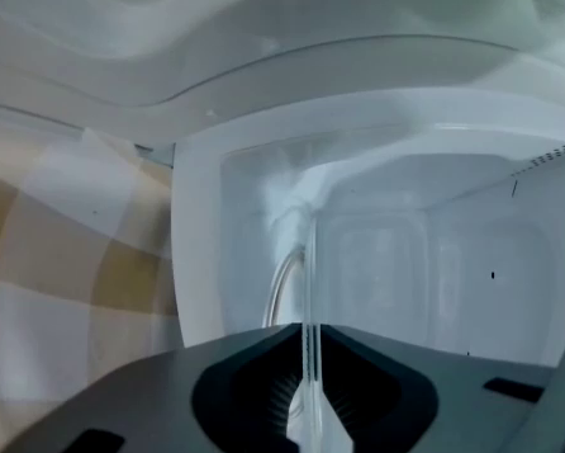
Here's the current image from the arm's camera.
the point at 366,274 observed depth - 29.1 cm
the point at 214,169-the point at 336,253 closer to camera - The point at 214,169
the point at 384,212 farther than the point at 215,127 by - 20.1 cm
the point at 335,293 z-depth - 30.5 cm
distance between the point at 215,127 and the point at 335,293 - 30.2 cm
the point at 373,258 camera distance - 28.9 cm
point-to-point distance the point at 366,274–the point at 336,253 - 6.3 cm
